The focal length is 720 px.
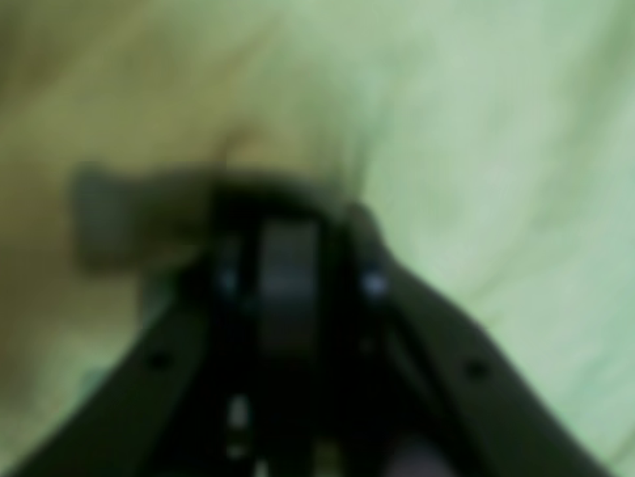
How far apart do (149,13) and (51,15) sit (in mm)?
19

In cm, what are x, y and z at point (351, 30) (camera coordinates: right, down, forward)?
(0.7, -4.3, 15.5)

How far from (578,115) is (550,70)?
13 millimetres

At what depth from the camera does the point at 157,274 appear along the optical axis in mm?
158

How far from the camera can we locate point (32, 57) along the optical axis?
14.3 cm

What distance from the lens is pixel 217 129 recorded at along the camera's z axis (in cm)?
15.4

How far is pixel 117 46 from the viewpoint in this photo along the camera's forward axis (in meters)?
0.146

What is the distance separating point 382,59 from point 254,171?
0.119 feet

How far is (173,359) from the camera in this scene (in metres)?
0.085

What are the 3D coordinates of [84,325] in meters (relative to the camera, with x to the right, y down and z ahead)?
(-0.052, 0.020, 0.158)

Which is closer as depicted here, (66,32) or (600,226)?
(66,32)

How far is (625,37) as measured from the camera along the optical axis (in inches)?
6.63

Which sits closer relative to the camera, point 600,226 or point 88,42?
point 88,42

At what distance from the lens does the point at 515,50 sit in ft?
0.536

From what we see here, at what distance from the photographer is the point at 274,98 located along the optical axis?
0.155m

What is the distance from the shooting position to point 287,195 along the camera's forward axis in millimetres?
159

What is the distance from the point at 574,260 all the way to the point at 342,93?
0.071 m

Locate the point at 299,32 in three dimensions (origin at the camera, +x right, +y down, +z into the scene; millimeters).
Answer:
(-4, -42, 153)

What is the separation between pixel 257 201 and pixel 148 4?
0.147ft

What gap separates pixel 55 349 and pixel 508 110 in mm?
115
